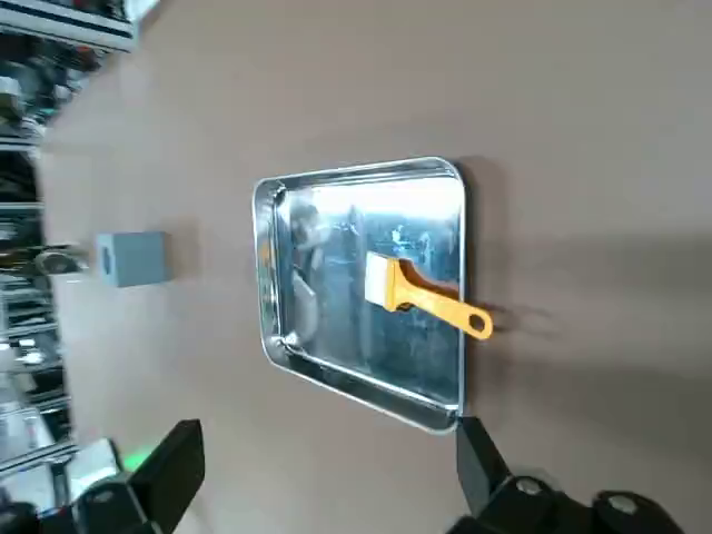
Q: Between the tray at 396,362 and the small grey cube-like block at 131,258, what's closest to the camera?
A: tray
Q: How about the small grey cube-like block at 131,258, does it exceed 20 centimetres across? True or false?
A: false
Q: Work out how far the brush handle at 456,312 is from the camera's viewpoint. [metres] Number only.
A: 0.291
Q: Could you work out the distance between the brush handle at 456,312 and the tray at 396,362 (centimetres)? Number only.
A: 10.1
